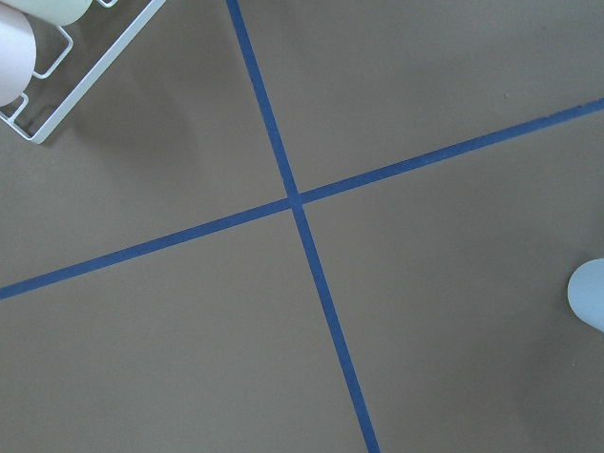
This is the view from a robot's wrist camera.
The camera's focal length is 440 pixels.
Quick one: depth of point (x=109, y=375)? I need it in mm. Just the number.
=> 386
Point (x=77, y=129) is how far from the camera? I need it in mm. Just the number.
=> 396
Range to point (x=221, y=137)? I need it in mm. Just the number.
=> 393
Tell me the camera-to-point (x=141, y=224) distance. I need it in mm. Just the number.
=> 391
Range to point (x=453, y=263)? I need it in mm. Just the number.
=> 385
